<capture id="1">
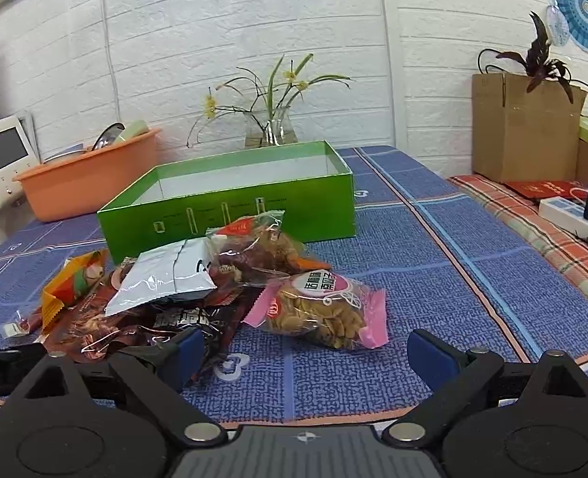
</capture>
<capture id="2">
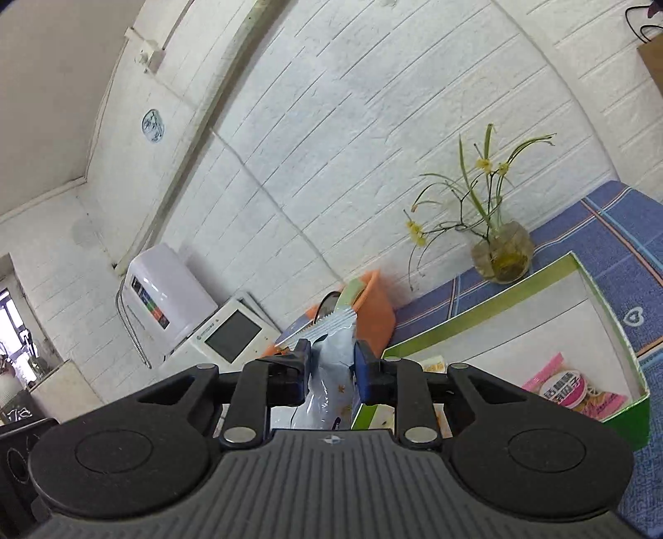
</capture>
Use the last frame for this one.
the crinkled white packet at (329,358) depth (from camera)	13.3 cm
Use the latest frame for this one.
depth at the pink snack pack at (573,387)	17.4 cm
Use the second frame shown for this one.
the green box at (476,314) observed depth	33.8 cm
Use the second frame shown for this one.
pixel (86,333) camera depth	89.4 cm
